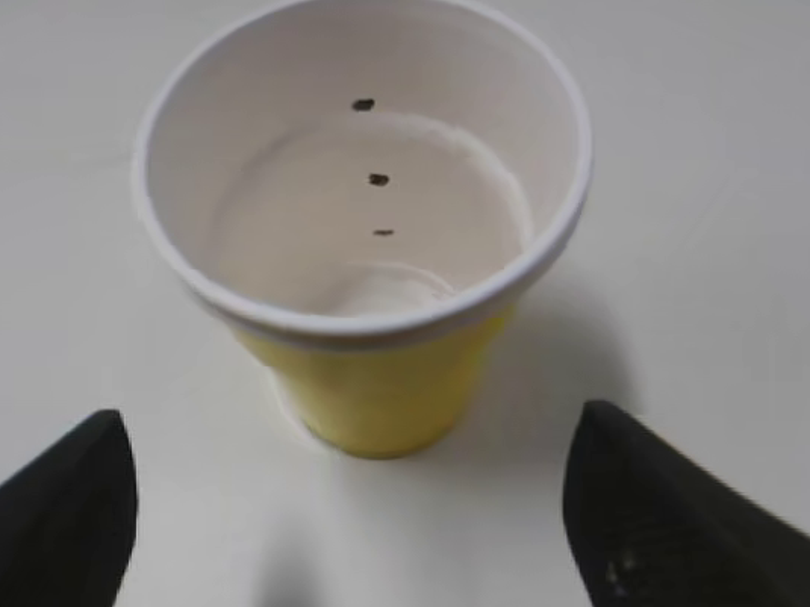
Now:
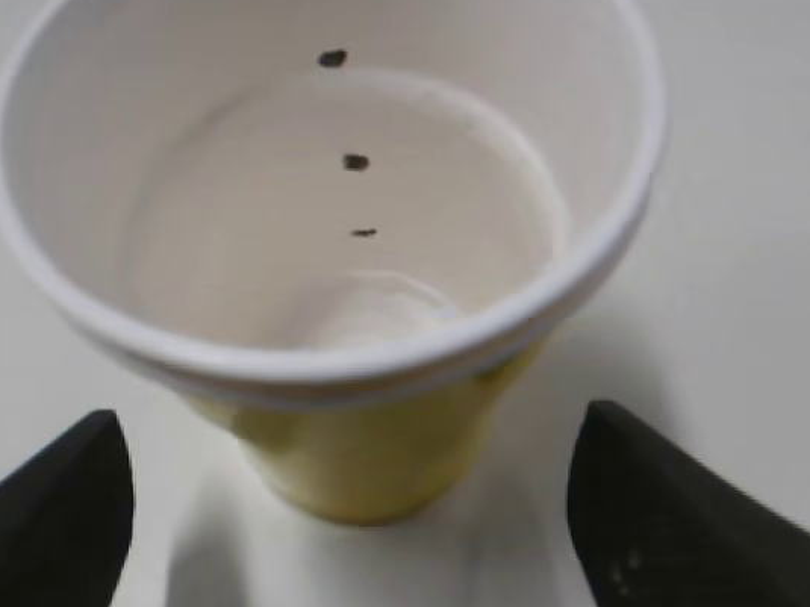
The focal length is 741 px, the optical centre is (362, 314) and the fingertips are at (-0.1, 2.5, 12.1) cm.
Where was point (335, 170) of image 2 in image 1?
[362, 184]
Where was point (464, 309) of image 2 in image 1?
[455, 287]
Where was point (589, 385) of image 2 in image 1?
[562, 351]
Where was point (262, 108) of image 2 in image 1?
[312, 140]
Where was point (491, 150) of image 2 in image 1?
[478, 173]
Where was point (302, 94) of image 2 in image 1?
[340, 129]
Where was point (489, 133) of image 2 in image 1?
[477, 160]
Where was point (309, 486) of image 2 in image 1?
[339, 423]
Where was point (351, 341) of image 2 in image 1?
[369, 314]
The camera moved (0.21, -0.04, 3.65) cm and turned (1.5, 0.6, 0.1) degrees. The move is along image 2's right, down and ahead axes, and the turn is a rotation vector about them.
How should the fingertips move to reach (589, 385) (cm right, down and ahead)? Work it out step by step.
In image 1: (562, 351)
Lens distortion: small
Corrected for the turn = (562, 351) rotated by (-1.5, -0.6, -0.1) degrees = (554, 370)
Disparity in x = 554 - 589 = -35 px
Pixels from centre = 554 - 362 = 192 px
Depth = (focal length * move right - pixels from centre * move ahead) / disparity = (741 * 0.21 - 192 * 3.65) / (-35) = (155.61 - 700.8) / (-35) = -545.19 / (-35) = 15.6 cm
Right of the camera = (x - centre x) * depth / focal length = (589 - 362) * 15.6 / 741 = 4.8 cm
Down from the camera = (y - centre y) * depth / focal length = (385 - 314) * 15.6 / 741 = 1.5 cm
From the fingertips = (right, down, depth) - fingertips = (4.8, 1.5, 15.6) - (-0.1, 2.5, 12.1) = (4.9, -1.0, 3.5) cm
Between the fingers? no
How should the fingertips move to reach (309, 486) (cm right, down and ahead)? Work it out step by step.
In image 1: (339, 423)
Lens distortion: small
Corrected for the turn = (339, 423) rotated by (-1.5, -0.6, -0.1) degrees = (331, 443)
Disparity in y = 443 - 486 = -43 px
Pixels from centre = 443 - 314 = 129 px
Depth = (focal length * move down - pixels from centre * move ahead) / disparity = (741 * (-0.04) - 129 * 3.65) / (-43) = (-29.64 - 470.85) / (-43) = -500.49 / (-43) = 11.6 cm
Right of the camera = (x - centre x) * depth / focal length = (309 - 362) * 11.6 / 741 = -0.8 cm
Down from the camera = (y - centre y) * depth / focal length = (486 - 314) * 11.6 / 741 = 2.7 cm
From the fingertips = (right, down, depth) - fingertips = (-0.8, 2.7, 11.6) - (-0.1, 2.5, 12.1) = (-0.7, 0.2, -0.5) cm
Between the fingers? yes
